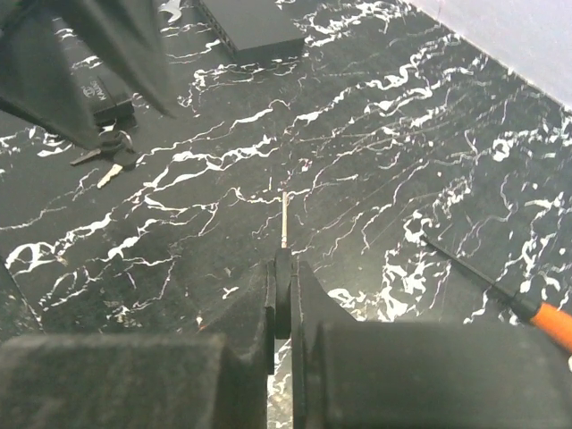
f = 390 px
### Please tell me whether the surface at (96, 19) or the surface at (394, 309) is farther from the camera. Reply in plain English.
Of the surface at (96, 19) and the surface at (394, 309), the one sitting further away is the surface at (394, 309).

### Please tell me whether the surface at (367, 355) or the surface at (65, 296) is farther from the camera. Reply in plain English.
Of the surface at (367, 355) and the surface at (65, 296), the one sitting further away is the surface at (65, 296).

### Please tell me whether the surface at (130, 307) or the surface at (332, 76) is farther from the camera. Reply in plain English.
Of the surface at (130, 307) and the surface at (332, 76), the one sitting further away is the surface at (332, 76).

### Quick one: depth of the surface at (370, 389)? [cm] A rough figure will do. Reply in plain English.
The depth of the surface at (370, 389) is 3 centimetres.

